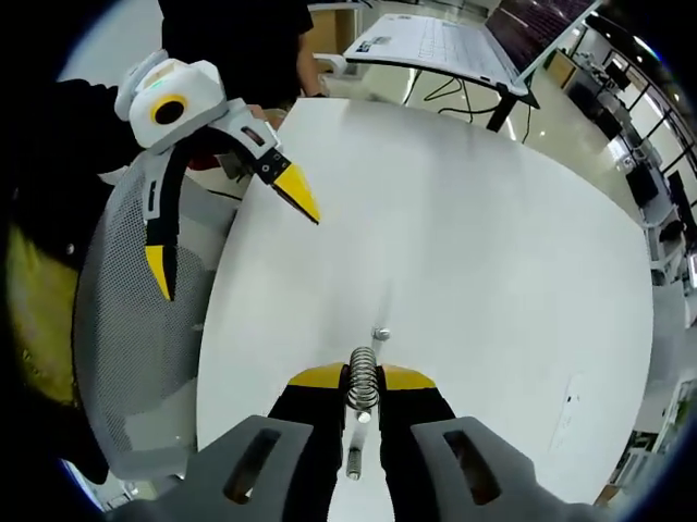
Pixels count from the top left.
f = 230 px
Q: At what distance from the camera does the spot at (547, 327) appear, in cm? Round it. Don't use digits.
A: Twenty-five centimetres
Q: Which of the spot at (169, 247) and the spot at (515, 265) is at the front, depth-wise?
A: The spot at (169, 247)
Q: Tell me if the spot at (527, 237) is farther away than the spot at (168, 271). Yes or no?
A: Yes
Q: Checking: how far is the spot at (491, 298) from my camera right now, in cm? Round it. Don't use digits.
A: Twenty-six centimetres
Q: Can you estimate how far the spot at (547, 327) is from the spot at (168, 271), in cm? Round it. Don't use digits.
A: Forty-six centimetres
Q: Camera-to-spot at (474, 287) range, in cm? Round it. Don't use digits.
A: Twenty-seven centimetres
